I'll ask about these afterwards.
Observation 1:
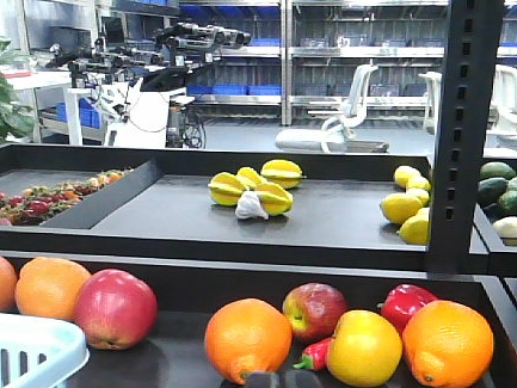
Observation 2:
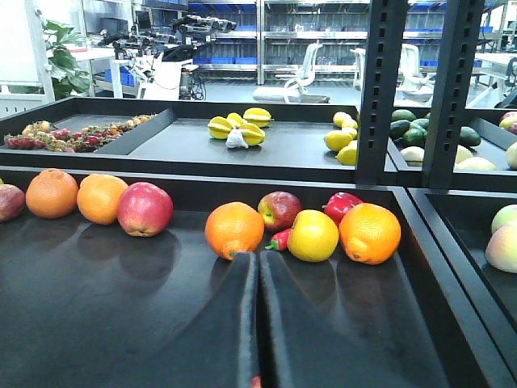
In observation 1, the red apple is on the left.
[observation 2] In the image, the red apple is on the left.
